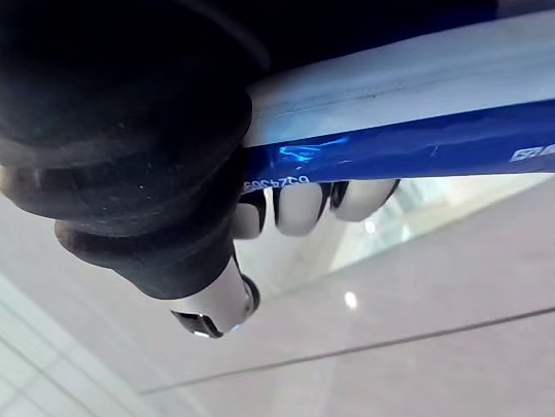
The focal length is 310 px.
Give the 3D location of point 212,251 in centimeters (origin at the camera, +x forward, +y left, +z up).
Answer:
(7.9, 1.7, -1.1)

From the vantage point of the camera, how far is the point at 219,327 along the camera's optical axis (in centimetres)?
10.1

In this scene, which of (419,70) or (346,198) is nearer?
(419,70)

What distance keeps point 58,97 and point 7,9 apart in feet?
0.035

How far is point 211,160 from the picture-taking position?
0.061 meters

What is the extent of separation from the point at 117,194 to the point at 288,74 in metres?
0.045

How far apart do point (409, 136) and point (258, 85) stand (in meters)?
0.037

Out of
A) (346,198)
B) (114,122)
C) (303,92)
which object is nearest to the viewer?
(114,122)

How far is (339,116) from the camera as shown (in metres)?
0.074

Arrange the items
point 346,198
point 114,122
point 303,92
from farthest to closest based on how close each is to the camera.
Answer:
point 346,198, point 303,92, point 114,122

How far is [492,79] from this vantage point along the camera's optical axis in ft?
0.210

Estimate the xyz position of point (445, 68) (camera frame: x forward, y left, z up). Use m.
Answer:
(0.064, -0.033, 0.028)

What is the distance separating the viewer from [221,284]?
0.296 feet

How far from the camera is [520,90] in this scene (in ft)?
0.211

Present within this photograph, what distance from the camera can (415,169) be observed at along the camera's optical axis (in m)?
0.080

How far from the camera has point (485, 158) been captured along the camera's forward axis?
0.249 feet

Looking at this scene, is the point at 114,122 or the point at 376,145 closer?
the point at 114,122

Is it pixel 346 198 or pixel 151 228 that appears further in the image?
pixel 346 198

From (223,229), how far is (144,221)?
0.019 metres

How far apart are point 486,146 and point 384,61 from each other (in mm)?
31

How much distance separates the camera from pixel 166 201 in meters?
0.060

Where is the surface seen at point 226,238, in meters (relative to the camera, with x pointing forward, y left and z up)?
(0.080, 0.013, -0.008)

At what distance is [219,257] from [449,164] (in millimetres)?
63
